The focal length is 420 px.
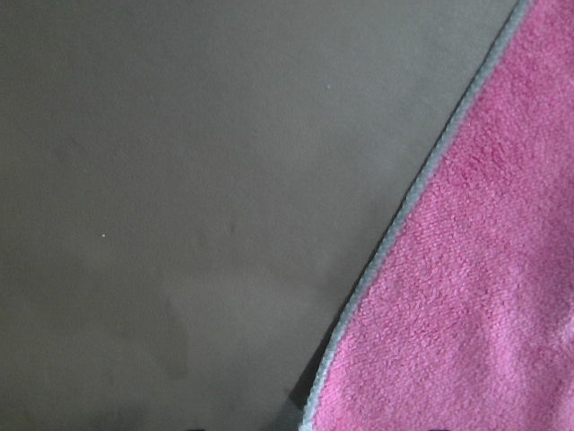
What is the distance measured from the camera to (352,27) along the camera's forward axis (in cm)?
17.4

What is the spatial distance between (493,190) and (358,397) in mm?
112

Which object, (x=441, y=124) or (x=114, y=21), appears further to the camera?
(x=441, y=124)

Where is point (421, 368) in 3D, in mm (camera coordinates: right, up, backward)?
(62, -70, -193)

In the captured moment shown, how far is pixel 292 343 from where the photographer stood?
0.184 metres

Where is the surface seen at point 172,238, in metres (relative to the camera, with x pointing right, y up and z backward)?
(-0.047, -0.008, -0.172)

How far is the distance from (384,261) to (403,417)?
0.075 meters

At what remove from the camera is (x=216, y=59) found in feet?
0.550

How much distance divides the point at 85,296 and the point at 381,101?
148mm

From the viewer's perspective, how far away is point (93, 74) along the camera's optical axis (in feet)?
0.531

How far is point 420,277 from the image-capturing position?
189mm

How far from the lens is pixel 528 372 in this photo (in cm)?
20.0

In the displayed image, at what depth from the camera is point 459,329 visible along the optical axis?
194mm

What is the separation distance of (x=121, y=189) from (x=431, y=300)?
0.469ft

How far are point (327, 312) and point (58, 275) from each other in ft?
0.370

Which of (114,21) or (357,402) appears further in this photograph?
(357,402)

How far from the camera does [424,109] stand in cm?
18.1

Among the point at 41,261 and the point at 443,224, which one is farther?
the point at 443,224

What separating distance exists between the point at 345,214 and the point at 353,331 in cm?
5.3

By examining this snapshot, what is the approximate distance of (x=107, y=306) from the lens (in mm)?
171

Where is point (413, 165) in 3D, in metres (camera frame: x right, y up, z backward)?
(0.055, 0.023, -0.183)
